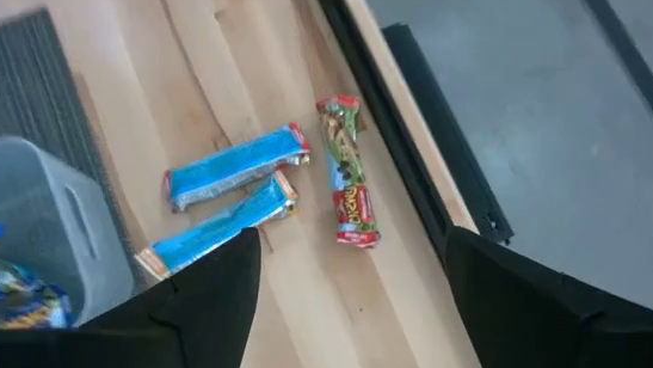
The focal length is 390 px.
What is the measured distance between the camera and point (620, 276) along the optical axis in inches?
46.61

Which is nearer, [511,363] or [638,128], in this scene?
[511,363]

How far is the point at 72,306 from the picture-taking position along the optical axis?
1.006ft

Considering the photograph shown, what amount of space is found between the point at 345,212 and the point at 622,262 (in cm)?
127.1

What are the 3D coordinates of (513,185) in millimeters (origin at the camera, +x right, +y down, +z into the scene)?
(588, 5, 1221)

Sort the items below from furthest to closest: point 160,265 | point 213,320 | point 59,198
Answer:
point 160,265, point 59,198, point 213,320

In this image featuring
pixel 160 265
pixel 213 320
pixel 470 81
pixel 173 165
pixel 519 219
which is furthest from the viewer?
pixel 470 81

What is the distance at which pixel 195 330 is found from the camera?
6.2 centimetres

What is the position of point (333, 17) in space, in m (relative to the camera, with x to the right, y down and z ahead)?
(0.007, -0.156, 0.362)

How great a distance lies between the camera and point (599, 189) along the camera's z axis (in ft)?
4.050

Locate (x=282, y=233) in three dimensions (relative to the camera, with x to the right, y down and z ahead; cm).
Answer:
(-3.8, 4.2, 33.6)

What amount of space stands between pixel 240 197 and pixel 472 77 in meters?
1.153

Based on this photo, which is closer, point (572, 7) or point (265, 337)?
point (265, 337)

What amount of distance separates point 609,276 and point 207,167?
4.342 feet

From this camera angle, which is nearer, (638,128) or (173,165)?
(173,165)

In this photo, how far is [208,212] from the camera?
337mm

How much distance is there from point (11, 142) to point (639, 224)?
1542 mm

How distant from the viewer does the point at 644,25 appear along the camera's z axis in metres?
1.353

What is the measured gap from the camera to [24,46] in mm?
356

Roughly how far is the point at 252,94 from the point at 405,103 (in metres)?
0.140

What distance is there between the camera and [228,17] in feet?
1.210

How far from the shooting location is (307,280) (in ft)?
1.081

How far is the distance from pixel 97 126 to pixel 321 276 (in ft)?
0.790
